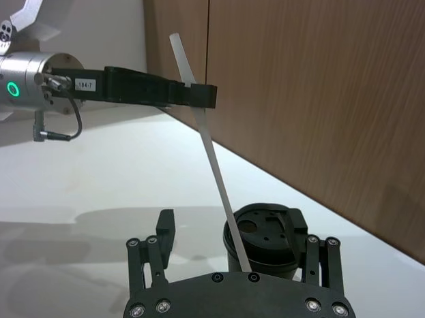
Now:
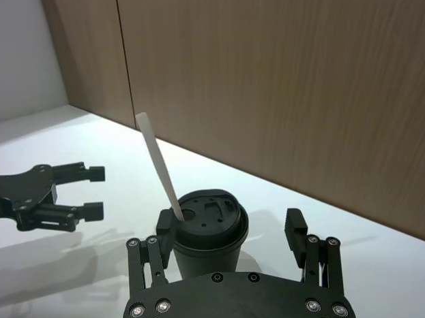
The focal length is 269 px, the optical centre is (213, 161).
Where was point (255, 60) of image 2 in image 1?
[339, 82]
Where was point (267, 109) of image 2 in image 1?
[343, 133]
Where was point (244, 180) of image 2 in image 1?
[305, 202]
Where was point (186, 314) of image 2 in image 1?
on the gripper
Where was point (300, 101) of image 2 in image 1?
[383, 130]
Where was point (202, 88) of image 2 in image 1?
[277, 103]
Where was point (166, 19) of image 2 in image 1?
[252, 33]
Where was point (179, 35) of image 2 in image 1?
[263, 49]
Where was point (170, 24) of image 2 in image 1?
[255, 38]
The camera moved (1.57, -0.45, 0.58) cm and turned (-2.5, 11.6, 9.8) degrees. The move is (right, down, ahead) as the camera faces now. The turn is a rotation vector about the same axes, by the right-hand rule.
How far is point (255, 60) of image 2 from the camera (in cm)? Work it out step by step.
Match in image 1: (339, 82)
Lens distortion: small
With the camera's turn undone = (339, 82) rotated by (2.5, -11.6, -9.8) degrees = (264, 60)
Parallax in x = 264 - 255 = 9 px, too small to triangulate
Depth ≈ 42.6 cm
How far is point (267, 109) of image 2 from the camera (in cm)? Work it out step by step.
Match in image 1: (343, 133)
Lens distortion: small
With the camera's turn undone = (343, 133) rotated by (2.5, -11.6, -9.8) degrees = (275, 108)
Parallax in x = 275 - 267 = 8 px, too small to triangulate
Depth ≈ 45.0 cm
